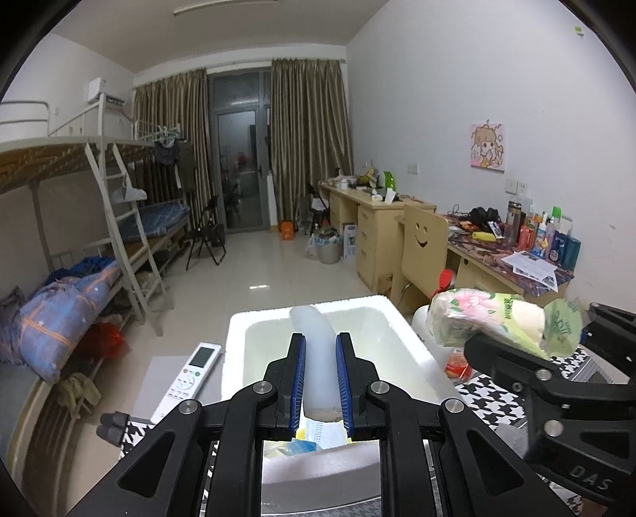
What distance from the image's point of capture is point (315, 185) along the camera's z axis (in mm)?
3507

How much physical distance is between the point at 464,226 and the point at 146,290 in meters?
2.178

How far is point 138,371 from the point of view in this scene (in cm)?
118.5

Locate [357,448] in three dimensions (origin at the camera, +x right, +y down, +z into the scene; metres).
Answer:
(0.023, 0.104, 0.121)

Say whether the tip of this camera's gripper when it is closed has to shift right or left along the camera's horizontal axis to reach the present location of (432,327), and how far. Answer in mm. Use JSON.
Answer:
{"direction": "right", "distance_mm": 58}

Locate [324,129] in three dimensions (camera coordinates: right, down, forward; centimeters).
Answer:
(6.9, -221.6, 319.3)

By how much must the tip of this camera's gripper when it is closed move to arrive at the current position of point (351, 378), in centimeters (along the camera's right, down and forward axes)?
(1.2, 0.3, -4.6)

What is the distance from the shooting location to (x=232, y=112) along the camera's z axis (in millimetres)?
2931

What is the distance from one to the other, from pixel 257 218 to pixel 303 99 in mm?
2026

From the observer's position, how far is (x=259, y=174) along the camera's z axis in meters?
3.457

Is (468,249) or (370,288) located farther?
(370,288)

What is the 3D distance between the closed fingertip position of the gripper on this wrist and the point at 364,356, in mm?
163

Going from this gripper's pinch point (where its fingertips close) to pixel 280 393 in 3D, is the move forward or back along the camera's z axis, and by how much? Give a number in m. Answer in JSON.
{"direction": "back", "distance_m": 0.052}

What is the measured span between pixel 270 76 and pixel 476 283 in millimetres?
3874

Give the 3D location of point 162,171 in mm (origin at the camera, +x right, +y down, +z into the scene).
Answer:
(-2344, -1577, 2850)

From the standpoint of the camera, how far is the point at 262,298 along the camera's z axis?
2.009 metres

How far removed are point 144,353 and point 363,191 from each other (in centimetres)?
246.3

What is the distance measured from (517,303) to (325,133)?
3800mm

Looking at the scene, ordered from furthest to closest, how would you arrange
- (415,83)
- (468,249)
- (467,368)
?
(415,83)
(468,249)
(467,368)

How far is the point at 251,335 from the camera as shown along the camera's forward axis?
0.233 m

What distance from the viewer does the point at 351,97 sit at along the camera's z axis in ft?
9.580

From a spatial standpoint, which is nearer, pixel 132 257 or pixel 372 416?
pixel 372 416

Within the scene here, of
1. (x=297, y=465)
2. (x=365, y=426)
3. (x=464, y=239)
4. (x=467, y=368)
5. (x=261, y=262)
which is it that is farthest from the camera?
(x=261, y=262)

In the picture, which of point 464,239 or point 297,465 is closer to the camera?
point 297,465

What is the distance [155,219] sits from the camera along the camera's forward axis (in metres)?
2.552

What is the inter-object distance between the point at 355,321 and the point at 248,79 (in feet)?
13.436

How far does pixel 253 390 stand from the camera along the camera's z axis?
78mm
